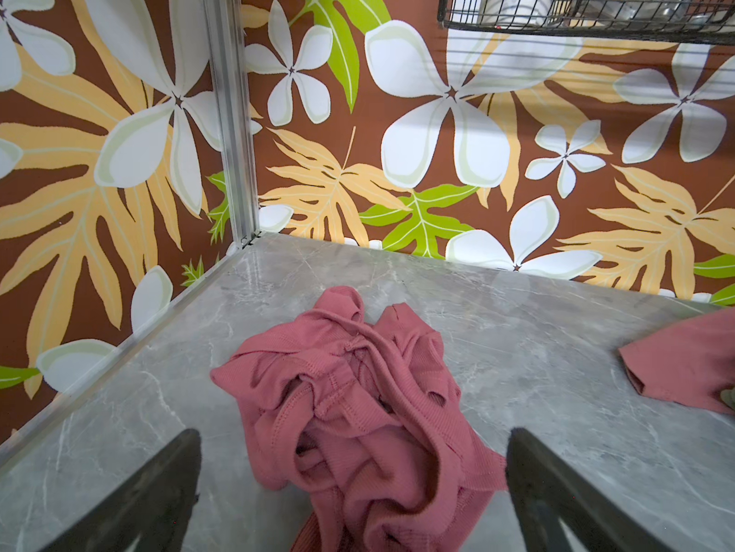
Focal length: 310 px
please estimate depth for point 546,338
36.4 centimetres

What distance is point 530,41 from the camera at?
38.5 centimetres

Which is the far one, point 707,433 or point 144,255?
point 144,255

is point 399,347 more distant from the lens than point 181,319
no

